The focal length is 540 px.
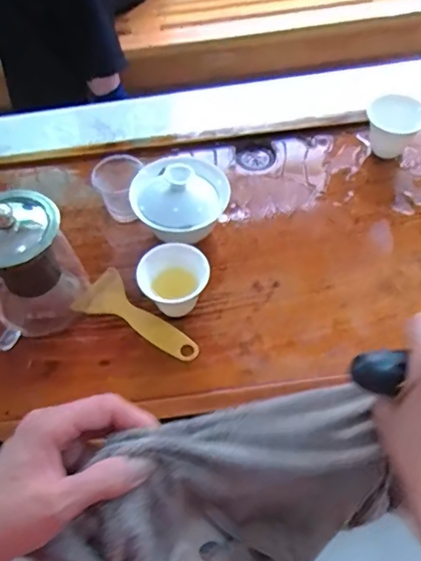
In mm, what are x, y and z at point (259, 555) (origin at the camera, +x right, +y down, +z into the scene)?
(36, 203, 386)

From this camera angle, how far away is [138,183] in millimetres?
498

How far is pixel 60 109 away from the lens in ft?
2.275

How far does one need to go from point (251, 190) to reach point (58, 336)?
0.784 ft

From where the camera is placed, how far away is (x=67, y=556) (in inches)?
11.88

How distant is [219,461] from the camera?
33.4 cm

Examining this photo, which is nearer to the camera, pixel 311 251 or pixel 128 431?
pixel 128 431

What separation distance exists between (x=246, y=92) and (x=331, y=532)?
1.821ft

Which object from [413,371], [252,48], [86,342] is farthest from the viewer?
[252,48]

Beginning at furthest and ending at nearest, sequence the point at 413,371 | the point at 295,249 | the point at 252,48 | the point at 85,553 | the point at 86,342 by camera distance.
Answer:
the point at 252,48
the point at 295,249
the point at 86,342
the point at 413,371
the point at 85,553

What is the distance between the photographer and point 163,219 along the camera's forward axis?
1.631ft

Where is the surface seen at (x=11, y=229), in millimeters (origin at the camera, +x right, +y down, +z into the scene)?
(-151, -38, 409)

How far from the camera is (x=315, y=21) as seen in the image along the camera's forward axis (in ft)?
3.624

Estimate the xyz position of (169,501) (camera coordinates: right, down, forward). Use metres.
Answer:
(-0.026, 0.139, 0.329)

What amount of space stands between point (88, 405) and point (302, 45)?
0.965 m

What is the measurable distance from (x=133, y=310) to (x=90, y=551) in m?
0.214

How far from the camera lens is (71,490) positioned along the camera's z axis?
29.3 centimetres

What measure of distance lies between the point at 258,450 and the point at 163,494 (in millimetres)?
67

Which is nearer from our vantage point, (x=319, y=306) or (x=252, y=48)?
(x=319, y=306)

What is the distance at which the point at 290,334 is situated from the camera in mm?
465

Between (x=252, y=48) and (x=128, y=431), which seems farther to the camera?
(x=252, y=48)

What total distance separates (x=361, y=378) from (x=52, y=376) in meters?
0.255

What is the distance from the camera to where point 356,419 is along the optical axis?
383mm
